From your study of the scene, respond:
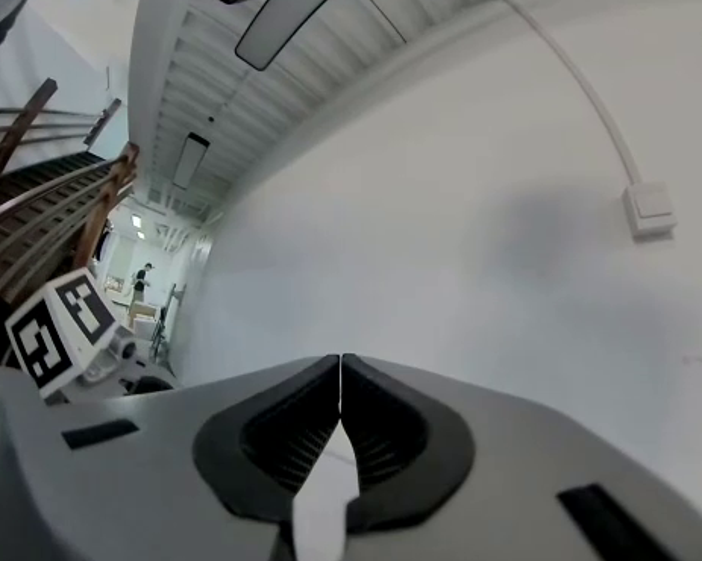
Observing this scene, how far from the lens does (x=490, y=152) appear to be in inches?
18.70

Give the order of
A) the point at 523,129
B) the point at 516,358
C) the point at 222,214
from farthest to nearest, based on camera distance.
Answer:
the point at 222,214 → the point at 523,129 → the point at 516,358

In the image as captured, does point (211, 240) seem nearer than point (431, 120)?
No

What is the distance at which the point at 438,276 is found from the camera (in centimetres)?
52.4

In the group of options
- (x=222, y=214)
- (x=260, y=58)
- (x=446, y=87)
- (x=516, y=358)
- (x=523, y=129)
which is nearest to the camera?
(x=516, y=358)

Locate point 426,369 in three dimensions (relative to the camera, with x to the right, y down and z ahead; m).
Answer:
(0.168, 0.201, 0.496)

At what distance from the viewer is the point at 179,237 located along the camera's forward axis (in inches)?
155.24

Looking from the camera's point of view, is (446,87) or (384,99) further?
(384,99)

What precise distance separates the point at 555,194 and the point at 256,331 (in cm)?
121.8

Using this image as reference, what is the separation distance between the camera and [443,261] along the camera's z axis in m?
0.52

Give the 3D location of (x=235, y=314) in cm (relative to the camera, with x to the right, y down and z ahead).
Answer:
(-70.4, 22.3, 133.0)

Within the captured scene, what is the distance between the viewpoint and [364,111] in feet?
3.01

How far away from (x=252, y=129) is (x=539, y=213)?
84.92 inches

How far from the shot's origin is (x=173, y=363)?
2472 mm

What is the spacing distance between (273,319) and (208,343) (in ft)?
3.32

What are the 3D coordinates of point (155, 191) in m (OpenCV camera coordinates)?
(-3.422, -1.441, 3.054)

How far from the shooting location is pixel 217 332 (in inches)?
59.04

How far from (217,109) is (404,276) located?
6.750 ft

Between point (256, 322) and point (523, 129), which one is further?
point (256, 322)

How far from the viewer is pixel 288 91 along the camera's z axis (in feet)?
4.12

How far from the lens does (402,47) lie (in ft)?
2.76

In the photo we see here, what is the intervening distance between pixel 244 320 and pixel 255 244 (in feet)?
1.60

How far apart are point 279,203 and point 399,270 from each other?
3.253ft
